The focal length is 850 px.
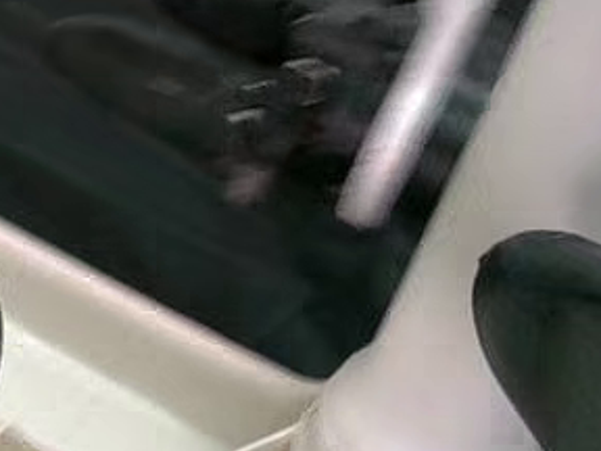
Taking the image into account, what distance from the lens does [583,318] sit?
3.41 inches

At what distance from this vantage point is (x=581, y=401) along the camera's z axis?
0.293 feet

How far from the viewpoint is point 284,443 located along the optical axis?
0.647ft

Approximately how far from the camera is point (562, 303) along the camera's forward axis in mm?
90

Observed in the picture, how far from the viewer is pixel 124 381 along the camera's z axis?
0.214 metres

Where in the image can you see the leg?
(577, 134)

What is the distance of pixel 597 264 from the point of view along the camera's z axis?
9.0cm
